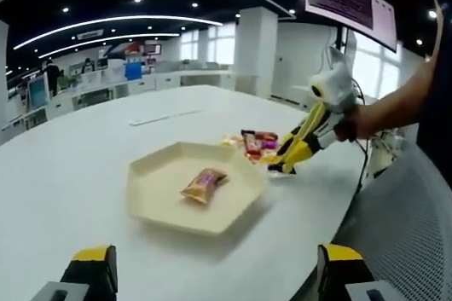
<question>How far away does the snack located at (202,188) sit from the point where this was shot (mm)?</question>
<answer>About 255 millimetres</answer>
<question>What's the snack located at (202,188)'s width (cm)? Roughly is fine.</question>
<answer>About 4 centimetres</answer>
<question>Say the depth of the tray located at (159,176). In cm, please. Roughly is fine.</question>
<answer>About 30 centimetres</answer>
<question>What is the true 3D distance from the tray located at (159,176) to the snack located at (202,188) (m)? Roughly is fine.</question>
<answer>About 0.09 metres</answer>
